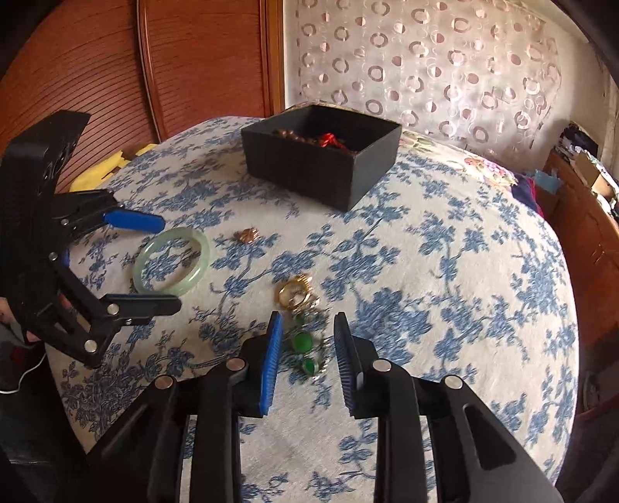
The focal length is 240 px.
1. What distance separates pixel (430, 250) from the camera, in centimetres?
17.9 centimetres.
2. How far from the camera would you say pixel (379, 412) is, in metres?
0.062 metres.
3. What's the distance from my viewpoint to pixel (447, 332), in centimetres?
13.3 centimetres.
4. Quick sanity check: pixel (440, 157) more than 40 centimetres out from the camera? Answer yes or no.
Yes.
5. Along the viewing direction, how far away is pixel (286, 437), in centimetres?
9.8 centimetres.
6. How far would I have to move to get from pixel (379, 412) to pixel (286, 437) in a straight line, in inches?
2.6 inches.
